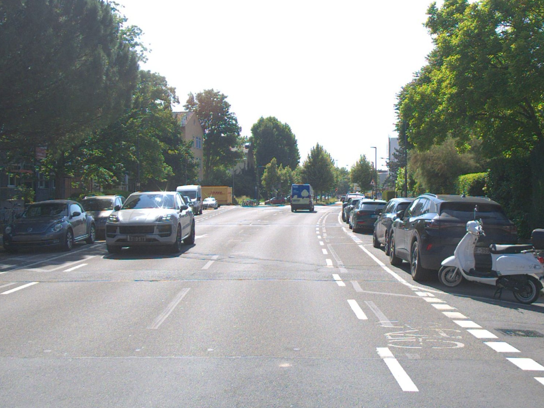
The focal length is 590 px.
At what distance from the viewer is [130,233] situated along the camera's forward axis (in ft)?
54.4

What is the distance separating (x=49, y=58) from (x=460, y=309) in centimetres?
1750

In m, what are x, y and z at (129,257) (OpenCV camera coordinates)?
(-3.74, 1.33, 15.74)

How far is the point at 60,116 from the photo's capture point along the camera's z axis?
2159 cm

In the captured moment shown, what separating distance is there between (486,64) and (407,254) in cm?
765

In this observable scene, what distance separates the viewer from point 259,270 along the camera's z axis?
41.1 feet

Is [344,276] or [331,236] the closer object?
[344,276]

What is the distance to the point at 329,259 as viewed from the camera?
48.2 feet

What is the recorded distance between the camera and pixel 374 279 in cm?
1125

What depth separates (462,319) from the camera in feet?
24.4

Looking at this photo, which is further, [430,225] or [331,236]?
[331,236]

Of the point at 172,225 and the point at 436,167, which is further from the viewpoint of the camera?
the point at 436,167

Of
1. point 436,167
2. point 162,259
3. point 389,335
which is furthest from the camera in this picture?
point 436,167

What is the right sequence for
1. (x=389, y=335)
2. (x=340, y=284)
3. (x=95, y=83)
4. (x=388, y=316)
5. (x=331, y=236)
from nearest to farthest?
(x=389, y=335), (x=388, y=316), (x=340, y=284), (x=95, y=83), (x=331, y=236)

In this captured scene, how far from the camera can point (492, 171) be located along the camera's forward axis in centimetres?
2100

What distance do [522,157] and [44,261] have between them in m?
14.5

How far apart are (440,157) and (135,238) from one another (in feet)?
56.9

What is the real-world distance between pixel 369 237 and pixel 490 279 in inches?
534

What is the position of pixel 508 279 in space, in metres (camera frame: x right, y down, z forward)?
(3.72, 1.13, 9.21)

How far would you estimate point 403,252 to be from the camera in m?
12.8

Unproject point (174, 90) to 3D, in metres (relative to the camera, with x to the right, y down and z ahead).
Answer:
(-9.42, -10.42, 57.50)

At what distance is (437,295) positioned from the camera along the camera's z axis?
9.45m

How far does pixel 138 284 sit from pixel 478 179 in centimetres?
1819
